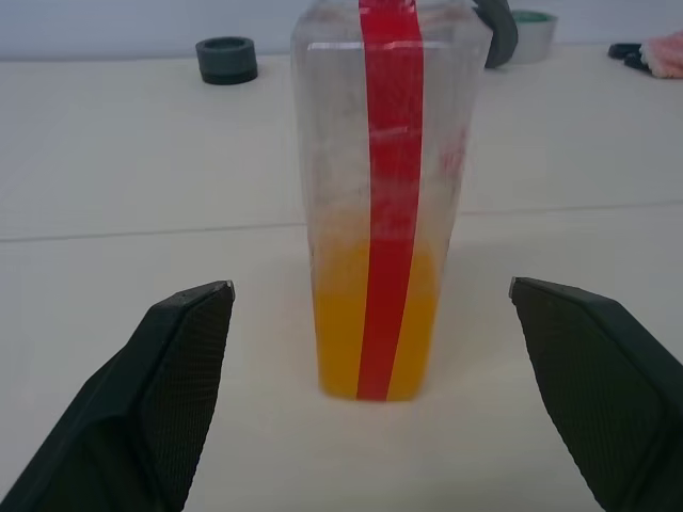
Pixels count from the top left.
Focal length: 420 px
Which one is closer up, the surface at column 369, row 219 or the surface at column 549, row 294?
the surface at column 549, row 294
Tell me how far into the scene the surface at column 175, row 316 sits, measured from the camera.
around 74mm
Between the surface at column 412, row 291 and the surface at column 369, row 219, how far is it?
around 28mm
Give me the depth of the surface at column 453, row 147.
around 99mm
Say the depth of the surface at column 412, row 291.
around 125mm
